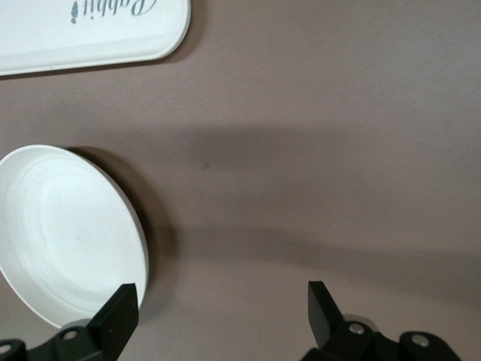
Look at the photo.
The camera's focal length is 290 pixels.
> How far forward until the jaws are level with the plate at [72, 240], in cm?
14.2
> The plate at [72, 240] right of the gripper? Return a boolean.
False
